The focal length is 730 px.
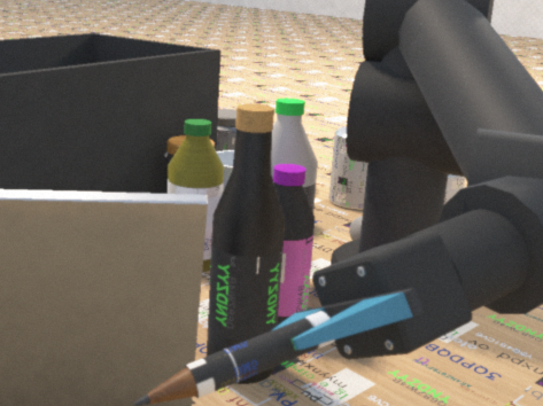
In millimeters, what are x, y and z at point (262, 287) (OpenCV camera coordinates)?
(-8, 68, 599)

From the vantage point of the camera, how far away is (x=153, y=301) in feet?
1.507

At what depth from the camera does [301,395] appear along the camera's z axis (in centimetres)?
61.7

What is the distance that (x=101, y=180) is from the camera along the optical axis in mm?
871

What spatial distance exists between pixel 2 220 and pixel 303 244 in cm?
34.4

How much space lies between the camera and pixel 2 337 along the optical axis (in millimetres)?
467

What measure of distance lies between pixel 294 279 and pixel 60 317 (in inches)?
11.33

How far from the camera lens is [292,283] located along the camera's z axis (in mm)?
703

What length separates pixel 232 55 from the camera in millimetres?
2654

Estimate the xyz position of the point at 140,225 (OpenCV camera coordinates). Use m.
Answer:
(-0.076, 0.013, 0.418)

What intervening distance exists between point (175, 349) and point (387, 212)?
1.107 ft

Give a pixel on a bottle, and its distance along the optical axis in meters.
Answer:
[247, 241], 0.582 meters

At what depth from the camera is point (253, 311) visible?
0.603m

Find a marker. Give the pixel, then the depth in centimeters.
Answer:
(235, 362), 34.6 centimeters

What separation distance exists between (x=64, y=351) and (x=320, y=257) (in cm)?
46.0

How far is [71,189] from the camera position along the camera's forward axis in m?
0.833
